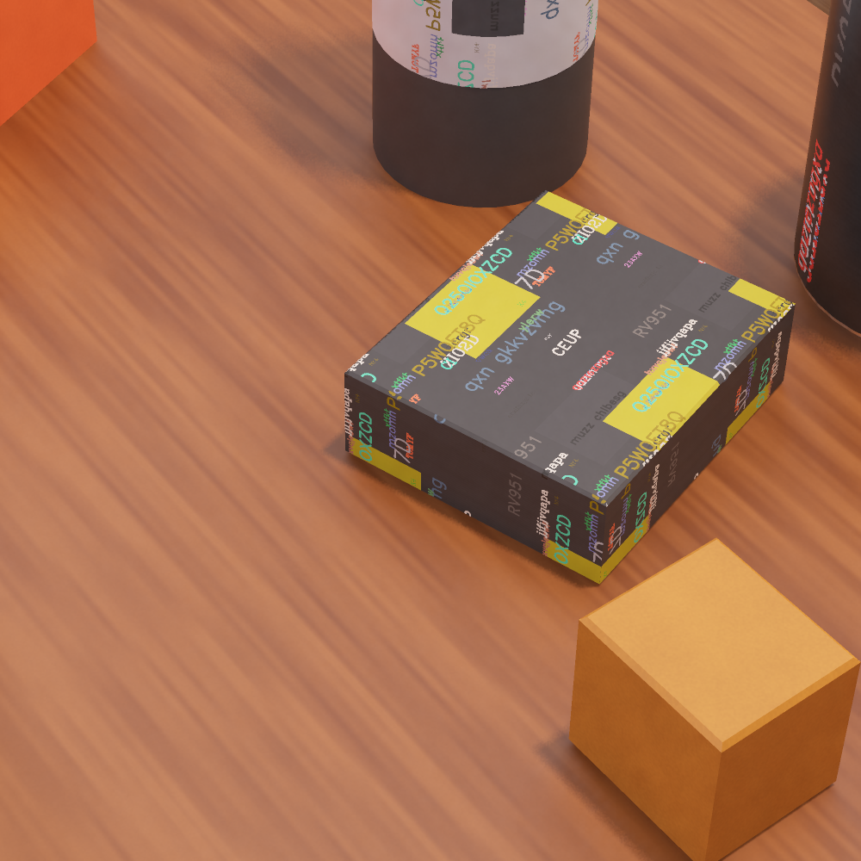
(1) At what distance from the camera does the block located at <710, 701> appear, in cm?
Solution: 49.7 centimeters
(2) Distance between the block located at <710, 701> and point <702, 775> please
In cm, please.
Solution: 1.5 centimeters
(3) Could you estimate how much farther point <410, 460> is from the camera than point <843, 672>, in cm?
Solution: 8.6 centimeters
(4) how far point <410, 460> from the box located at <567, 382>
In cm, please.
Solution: 4.2 centimeters
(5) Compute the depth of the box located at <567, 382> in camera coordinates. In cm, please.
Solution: 58.4 centimeters
